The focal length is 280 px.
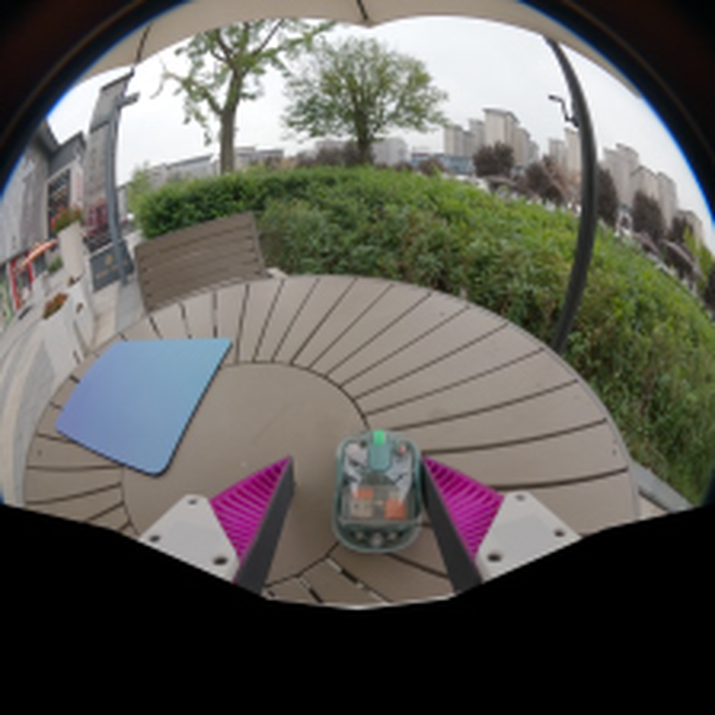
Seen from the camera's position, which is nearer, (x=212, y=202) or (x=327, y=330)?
(x=327, y=330)

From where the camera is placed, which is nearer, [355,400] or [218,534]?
[218,534]

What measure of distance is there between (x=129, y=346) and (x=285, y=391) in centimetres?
31.1

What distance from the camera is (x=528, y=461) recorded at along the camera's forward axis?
19.5 centimetres

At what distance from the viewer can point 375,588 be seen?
12.5cm

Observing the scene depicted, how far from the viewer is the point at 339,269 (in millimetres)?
2250

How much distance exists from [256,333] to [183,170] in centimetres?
547.3

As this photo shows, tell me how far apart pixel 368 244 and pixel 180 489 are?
2135 mm

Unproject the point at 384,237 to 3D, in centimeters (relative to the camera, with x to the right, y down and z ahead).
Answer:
(19.8, -87.8, 193.5)

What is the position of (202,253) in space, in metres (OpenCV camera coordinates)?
(-0.550, -0.364, 0.831)

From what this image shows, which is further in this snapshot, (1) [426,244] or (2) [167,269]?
(1) [426,244]

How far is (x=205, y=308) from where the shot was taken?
442 millimetres

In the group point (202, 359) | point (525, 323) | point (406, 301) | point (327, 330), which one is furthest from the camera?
point (525, 323)

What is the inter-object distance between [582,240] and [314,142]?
619.1cm

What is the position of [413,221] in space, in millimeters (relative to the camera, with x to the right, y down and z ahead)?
(375, -911, 1713)

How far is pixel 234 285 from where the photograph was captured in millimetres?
516

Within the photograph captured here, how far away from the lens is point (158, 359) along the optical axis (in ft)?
1.021

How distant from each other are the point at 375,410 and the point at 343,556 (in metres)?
0.136

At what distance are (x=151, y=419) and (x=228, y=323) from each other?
199 millimetres

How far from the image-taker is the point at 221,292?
494mm

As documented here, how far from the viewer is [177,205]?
2273mm

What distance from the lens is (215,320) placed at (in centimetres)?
40.2

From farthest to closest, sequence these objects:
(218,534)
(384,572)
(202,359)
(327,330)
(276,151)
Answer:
(276,151), (327,330), (202,359), (384,572), (218,534)
